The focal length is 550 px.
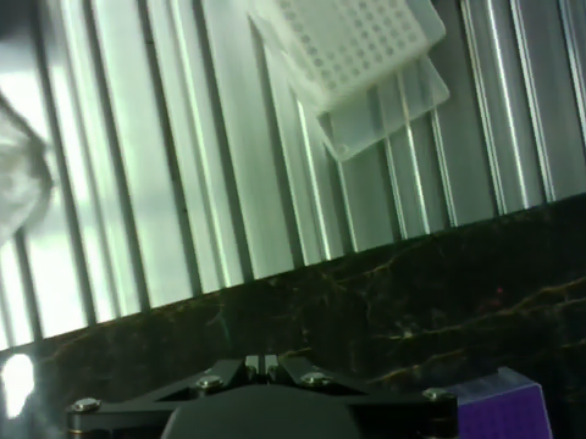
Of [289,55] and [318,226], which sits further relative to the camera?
[318,226]

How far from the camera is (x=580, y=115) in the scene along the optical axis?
0.441 meters

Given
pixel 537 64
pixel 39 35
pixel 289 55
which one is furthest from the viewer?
pixel 537 64

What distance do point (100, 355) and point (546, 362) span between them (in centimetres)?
33.7

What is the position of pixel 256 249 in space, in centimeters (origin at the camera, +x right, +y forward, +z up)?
(-2.7, 41.4, -2.3)

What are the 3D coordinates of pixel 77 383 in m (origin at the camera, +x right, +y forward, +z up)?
(-0.157, 0.399, -0.120)

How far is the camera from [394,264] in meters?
0.423

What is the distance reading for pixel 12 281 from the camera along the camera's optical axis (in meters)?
0.395

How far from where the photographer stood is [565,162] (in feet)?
1.435

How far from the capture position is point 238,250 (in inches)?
16.23

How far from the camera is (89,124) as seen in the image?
0.400m

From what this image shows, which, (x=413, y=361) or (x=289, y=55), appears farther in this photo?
(x=413, y=361)

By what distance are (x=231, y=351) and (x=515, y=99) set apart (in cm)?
29.1

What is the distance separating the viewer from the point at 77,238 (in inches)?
15.75

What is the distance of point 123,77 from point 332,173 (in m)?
0.171

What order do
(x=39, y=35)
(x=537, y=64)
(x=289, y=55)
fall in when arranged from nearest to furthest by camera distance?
1. (x=289, y=55)
2. (x=39, y=35)
3. (x=537, y=64)

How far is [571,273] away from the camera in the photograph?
1.433 ft

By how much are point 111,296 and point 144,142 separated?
0.117 meters

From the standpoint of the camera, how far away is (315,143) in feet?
1.371

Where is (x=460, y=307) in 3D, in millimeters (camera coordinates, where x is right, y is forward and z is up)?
(128, 428, -68)

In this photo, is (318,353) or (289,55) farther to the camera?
(318,353)

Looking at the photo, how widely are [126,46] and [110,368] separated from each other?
9.34 inches

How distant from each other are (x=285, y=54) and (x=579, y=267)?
27.8cm
